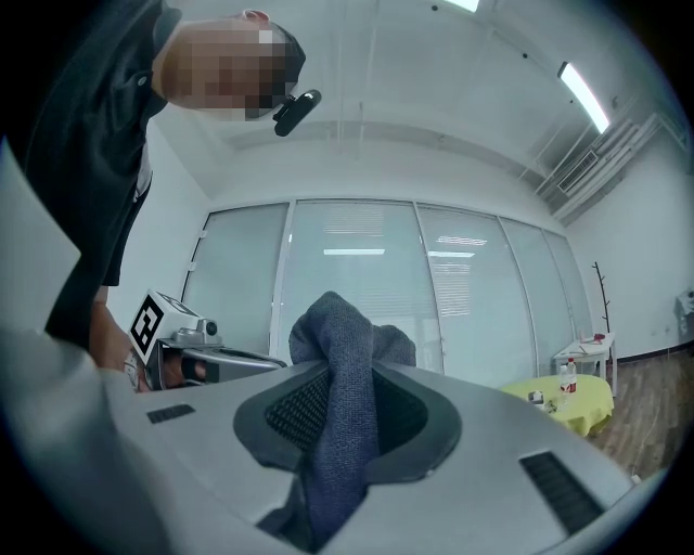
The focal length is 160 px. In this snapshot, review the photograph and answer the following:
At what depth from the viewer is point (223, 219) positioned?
51.43 inches

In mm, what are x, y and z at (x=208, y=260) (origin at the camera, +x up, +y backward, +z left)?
(153, -1164, 1202)

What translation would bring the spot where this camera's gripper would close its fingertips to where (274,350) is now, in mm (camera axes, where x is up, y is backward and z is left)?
(-400, -823, 450)

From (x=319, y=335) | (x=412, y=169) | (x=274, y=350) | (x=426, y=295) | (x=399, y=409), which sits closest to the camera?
(x=399, y=409)

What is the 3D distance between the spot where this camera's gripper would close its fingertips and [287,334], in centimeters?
100.5

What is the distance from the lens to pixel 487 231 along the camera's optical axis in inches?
51.73

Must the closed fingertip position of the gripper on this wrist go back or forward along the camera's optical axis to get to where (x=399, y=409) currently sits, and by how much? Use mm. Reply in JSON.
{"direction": "back", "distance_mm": 40}

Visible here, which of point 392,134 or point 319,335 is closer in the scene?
point 319,335

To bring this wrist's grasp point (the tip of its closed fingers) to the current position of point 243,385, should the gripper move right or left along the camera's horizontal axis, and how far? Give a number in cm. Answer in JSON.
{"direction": "left", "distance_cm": 4.4}

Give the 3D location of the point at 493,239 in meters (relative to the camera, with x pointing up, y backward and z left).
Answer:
(0.391, -1.285, -1.444)

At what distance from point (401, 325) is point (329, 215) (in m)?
1.019

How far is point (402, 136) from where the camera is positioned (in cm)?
166.8

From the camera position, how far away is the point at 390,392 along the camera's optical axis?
74 millimetres

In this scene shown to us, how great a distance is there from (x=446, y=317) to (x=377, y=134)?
7.356 ft

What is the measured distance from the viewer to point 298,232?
1.247 metres

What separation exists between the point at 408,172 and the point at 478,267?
1185mm

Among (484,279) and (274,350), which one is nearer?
(274,350)

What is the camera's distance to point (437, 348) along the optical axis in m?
0.953

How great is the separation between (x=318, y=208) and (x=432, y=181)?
1.244 meters

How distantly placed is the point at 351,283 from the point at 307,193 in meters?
0.940

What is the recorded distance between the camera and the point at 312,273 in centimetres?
112.9

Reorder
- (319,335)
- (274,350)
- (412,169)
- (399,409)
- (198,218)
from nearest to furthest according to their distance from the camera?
(399,409)
(319,335)
(274,350)
(198,218)
(412,169)

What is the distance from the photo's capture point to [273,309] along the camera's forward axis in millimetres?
1023

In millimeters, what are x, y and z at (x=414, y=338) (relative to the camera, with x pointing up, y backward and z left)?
(-389, -979, -430)

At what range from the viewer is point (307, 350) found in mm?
107

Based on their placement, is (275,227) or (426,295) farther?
(275,227)

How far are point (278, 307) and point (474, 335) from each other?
54.62 inches
